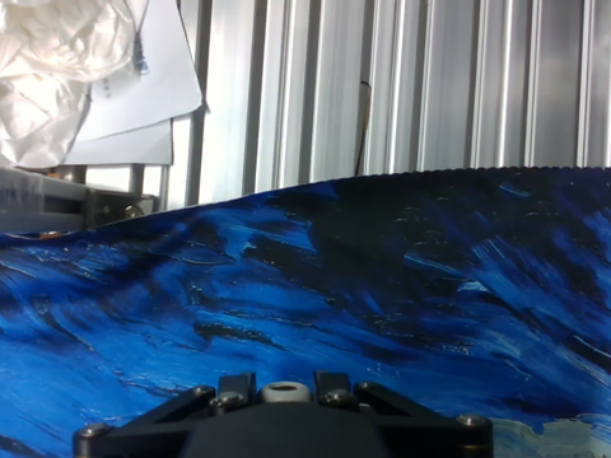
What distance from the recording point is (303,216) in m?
0.408

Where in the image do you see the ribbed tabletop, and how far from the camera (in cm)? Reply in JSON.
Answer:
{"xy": [418, 88], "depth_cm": 41.9}

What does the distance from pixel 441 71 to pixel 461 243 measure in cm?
12.6

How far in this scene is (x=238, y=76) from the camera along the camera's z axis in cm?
41.2

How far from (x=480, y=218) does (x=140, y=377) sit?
0.266 m

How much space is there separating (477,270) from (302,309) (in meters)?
0.130

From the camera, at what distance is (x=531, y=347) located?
0.418 metres

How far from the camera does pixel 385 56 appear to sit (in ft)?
1.374

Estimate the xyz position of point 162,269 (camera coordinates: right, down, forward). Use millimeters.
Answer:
(-100, 28, 400)

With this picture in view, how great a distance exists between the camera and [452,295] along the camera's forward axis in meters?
0.416

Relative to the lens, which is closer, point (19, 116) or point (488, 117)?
point (19, 116)

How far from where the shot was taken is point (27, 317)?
391 millimetres

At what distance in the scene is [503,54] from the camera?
0.423m

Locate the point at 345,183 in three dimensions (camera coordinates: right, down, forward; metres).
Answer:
(0.028, -0.032, 0.404)

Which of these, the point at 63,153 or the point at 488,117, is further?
the point at 488,117

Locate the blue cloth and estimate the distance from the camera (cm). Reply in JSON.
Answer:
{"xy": [393, 280], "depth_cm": 41.3}

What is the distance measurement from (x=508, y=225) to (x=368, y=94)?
0.138m

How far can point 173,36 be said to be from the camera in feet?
1.334
